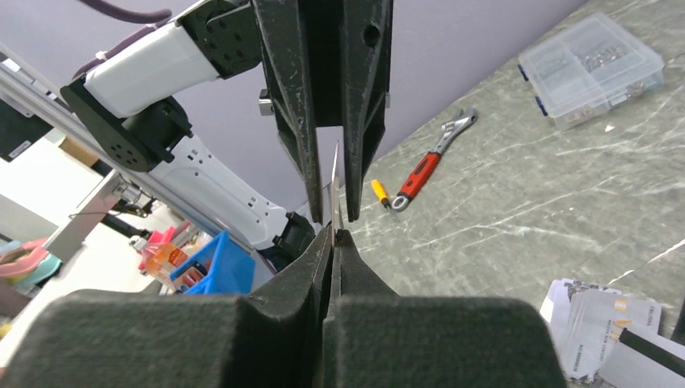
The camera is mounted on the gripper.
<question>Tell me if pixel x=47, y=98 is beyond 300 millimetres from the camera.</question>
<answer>yes</answer>
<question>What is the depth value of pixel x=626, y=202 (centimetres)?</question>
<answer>roughly 38.6 centimetres</answer>
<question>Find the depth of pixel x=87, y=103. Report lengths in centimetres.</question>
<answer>roughly 37.2 centimetres</answer>
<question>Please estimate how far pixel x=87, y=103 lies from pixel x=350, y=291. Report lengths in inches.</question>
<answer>roughly 16.6 inches</answer>
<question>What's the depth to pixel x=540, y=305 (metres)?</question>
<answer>roughly 0.374 metres</answer>
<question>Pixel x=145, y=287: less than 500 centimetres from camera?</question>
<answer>yes</answer>
